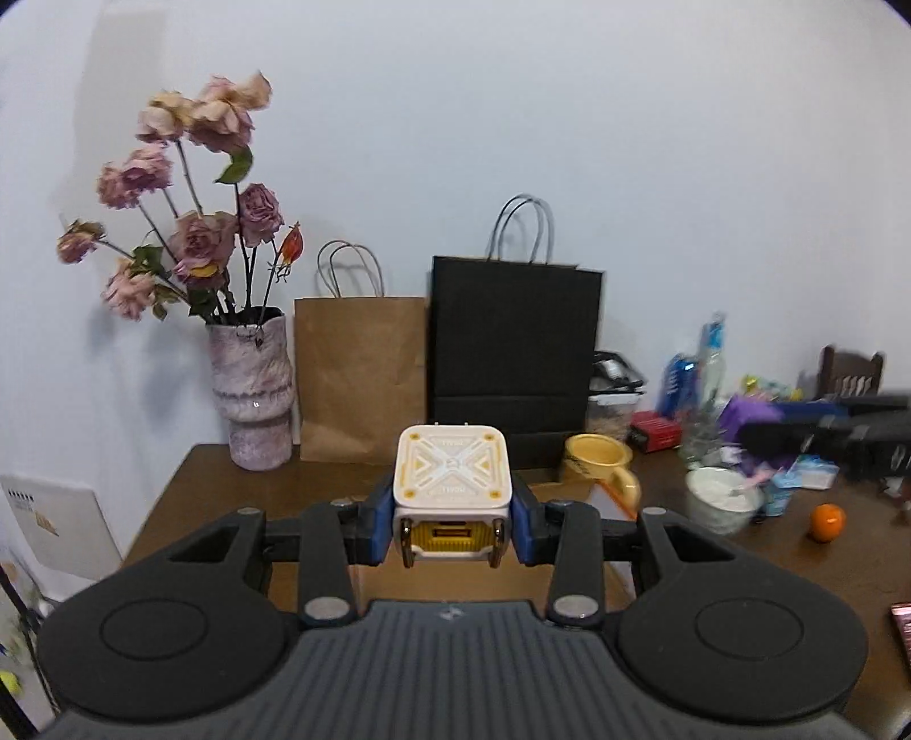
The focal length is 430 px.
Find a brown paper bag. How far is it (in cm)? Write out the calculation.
Position in the image: (359, 376)
Endpoints: (360, 246), (360, 462)
Apparent size = 462 - 246 = 216 px
Physical size ≈ 34.5 cm
Distance = focal length × physical size / apparent size = 430 × 34.5 / 216 = 68.7 cm
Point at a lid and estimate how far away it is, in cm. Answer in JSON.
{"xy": [617, 386], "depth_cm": 68.4}
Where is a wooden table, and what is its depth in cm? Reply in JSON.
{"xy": [239, 484], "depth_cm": 58.1}
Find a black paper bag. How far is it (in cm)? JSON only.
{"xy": [513, 353], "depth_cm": 62.5}
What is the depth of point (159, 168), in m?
0.335
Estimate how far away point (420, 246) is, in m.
0.652
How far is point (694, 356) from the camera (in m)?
0.810
